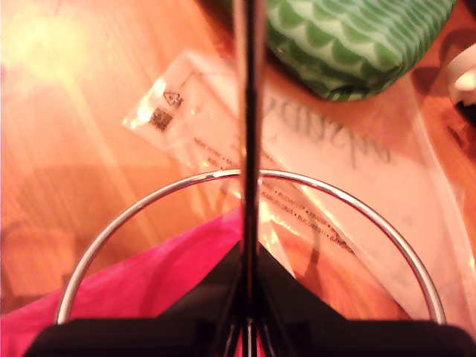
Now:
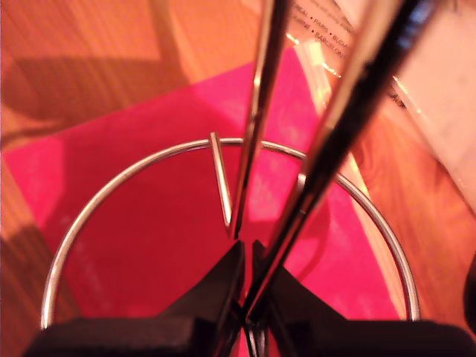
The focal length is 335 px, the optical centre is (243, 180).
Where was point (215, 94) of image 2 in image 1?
[167, 258]
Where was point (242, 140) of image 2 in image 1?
hidden
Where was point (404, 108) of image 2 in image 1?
[354, 253]
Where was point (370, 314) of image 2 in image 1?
out of view
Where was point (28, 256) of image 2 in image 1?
out of view
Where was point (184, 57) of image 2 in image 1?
[138, 227]
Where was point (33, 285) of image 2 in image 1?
out of view
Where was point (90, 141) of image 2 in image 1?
[38, 321]
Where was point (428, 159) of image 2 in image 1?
[387, 303]
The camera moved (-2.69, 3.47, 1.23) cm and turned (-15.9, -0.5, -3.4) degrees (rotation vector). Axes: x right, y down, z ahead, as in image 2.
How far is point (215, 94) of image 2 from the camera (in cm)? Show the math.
In image 1: (167, 258)
Lens distortion: small
Corrected for the turn = (167, 258) rotated by (15.9, 0.5, 3.4) degrees = (170, 159)
Shift in y = 159 - 94 = 65 px
Pixels from centre = 159 - 180 = -21 px
Depth = (focal length · move down - pixels from centre · move ahead) / shift = (335 · 3.47 - (-21) · 1.23) / 65 = (1162.45 - (-25.83)) / 65 = 1188.28 / 65 = 18.3 cm
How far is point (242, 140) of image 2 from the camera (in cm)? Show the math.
In image 1: hidden, so can't triangulate
Estimated depth ≈ 18.7 cm
